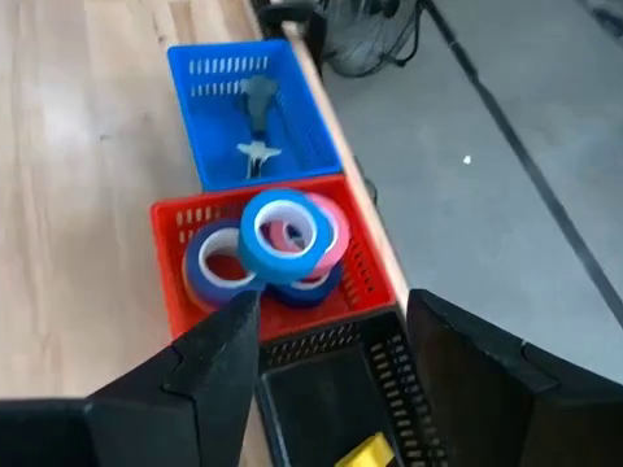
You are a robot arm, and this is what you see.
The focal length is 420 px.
Comparing the black basket seen at [318, 402] with the grey remover seen at [257, 123], the nearer to the camera is the black basket.
The red basket seen at [169, 222] sits 29.8 cm from the camera.
Depth comparison of pixel [553, 46] and pixel [486, 170]: the farther is pixel [553, 46].
For pixel [453, 225] versus pixel [68, 94], the deeper object is pixel [453, 225].
Looking at pixel [579, 266] and pixel [61, 84], what sits nearer the lens is pixel [61, 84].
The vector from the red basket seen at [169, 222] to the grey remover seen at [257, 123] has a length of 14.6 cm.
The depth of pixel [461, 27] is 214.3 cm.
Pixel [553, 46] lies at a distance from the black basket seen at [318, 402] of about 263.0 cm.
